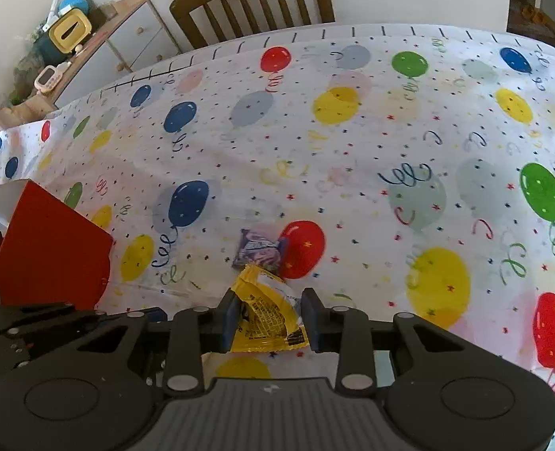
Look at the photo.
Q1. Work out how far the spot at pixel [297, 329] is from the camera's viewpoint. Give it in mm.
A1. 139 mm

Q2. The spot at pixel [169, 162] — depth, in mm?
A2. 274 mm

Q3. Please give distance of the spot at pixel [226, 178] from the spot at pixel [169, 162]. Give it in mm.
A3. 74 mm

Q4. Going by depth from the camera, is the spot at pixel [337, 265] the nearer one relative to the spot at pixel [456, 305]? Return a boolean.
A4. false

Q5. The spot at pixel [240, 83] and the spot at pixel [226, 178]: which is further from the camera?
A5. the spot at pixel [240, 83]

